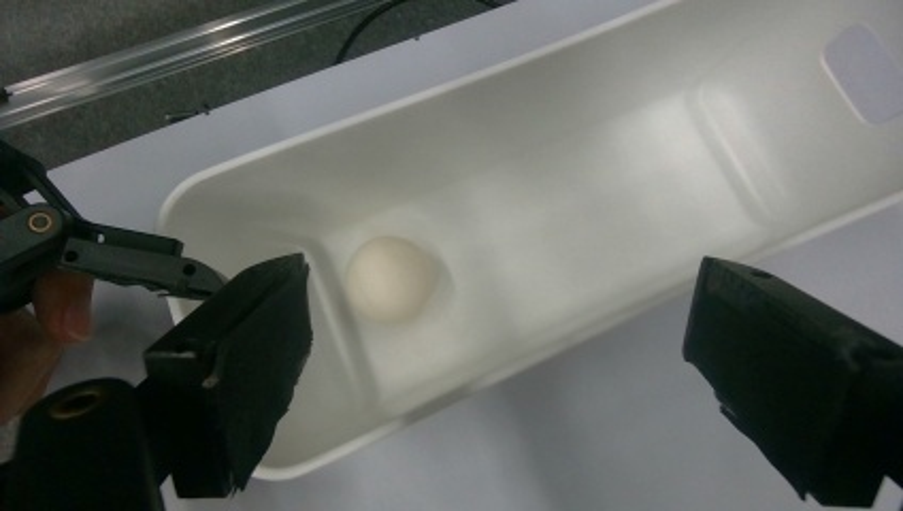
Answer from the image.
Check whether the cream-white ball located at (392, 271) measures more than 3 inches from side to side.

No

